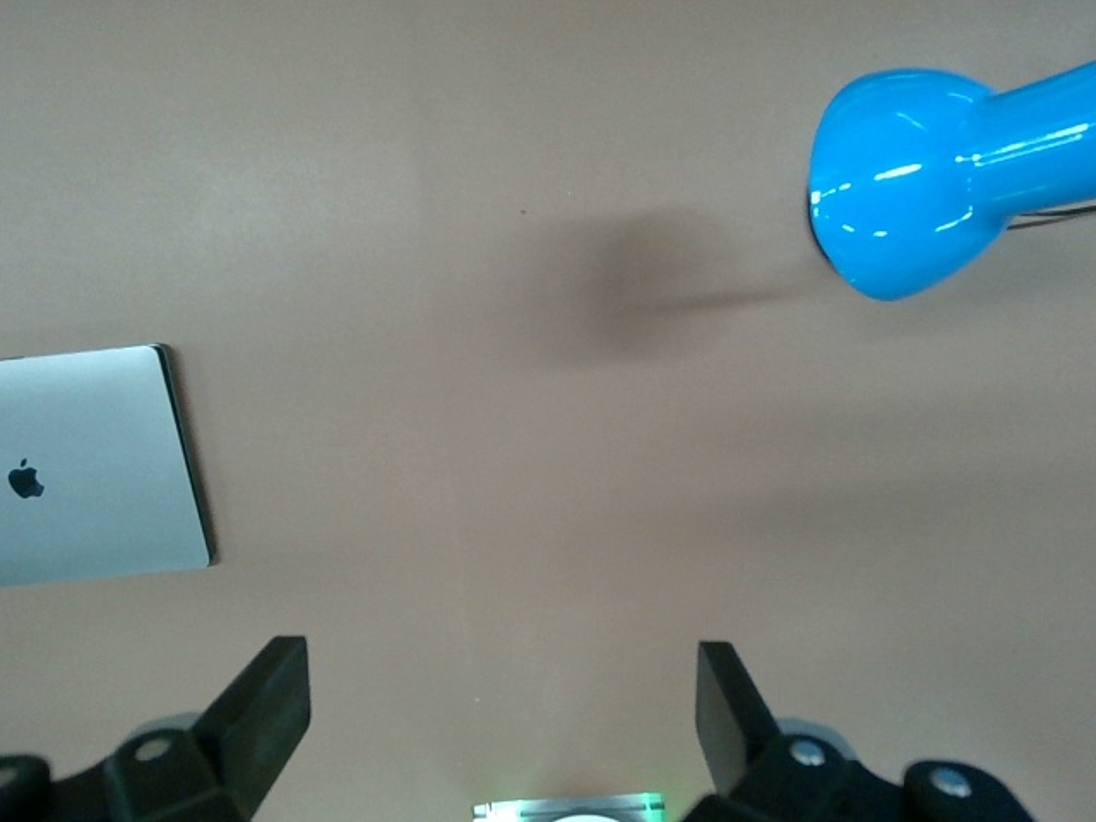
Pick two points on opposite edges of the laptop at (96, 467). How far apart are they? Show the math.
Real size ≈ 21.1 cm
Opposite edges: (85, 352), (107, 575)
Size in the image = √((107 - 85)² + (575 - 352)²) = 224 px
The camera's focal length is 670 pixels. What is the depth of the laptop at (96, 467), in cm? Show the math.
Depth = focal length × real size / size in the image = 670 × 21.1 / 224 = 63.1 cm
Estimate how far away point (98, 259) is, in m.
0.570
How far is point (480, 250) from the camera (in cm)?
56.5
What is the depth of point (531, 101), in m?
0.540
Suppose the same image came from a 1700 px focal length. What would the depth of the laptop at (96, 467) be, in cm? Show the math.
Depth = focal length × real size / size in the image = 1700 × 21.1 / 224 = 160.1 cm
